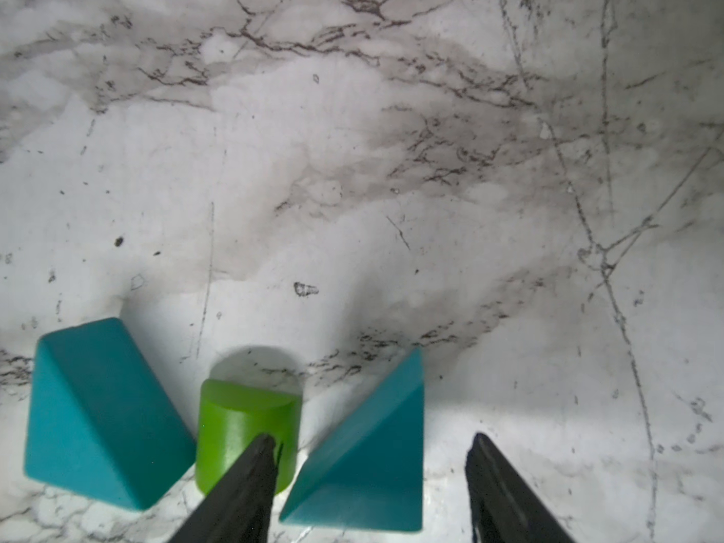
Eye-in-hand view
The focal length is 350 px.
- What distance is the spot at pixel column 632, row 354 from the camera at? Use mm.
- 109mm
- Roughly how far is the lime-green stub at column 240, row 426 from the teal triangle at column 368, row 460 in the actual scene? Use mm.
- 44mm
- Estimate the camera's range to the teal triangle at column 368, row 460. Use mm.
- 94mm
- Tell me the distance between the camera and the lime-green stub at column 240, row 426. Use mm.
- 112mm
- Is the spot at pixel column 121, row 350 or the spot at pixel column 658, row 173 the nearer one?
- the spot at pixel column 658, row 173
